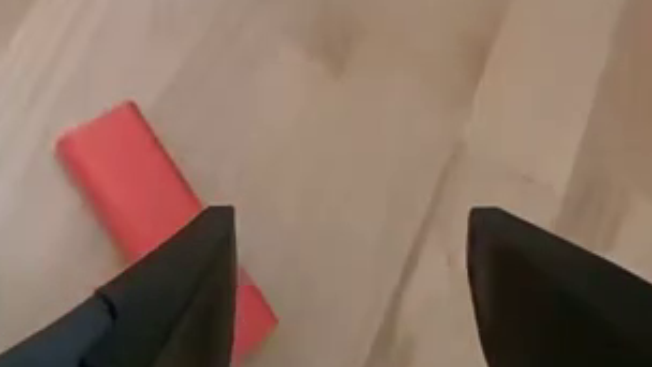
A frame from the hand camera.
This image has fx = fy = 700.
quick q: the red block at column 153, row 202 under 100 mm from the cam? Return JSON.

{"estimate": false}

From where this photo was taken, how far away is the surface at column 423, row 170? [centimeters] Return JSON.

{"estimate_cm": 24.0}

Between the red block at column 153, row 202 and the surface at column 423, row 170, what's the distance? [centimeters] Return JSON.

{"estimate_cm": 9.5}

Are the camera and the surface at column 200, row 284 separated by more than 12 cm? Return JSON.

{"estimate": false}

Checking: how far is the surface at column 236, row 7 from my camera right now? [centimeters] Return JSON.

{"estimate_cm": 22.4}

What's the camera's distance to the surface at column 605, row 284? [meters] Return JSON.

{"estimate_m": 0.081}

